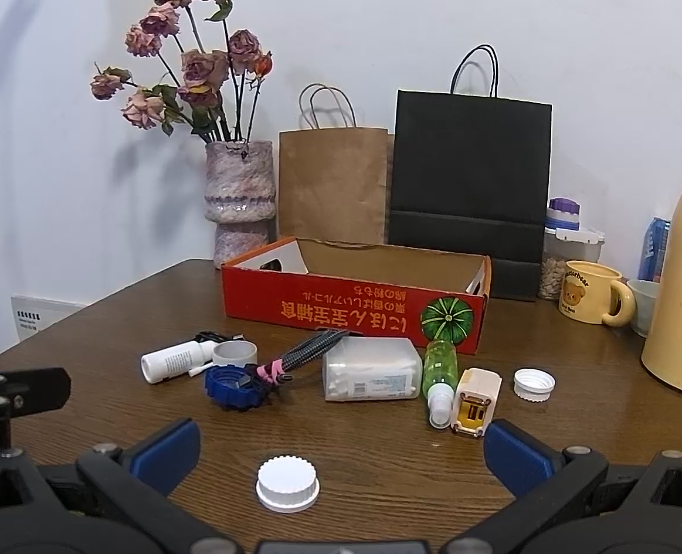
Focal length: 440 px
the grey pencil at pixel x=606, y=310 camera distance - No grey pencil visible.
direct distance the spot at x=673, y=305–the open red cardboard box at pixel x=343, y=301 - 39.6 centimetres.
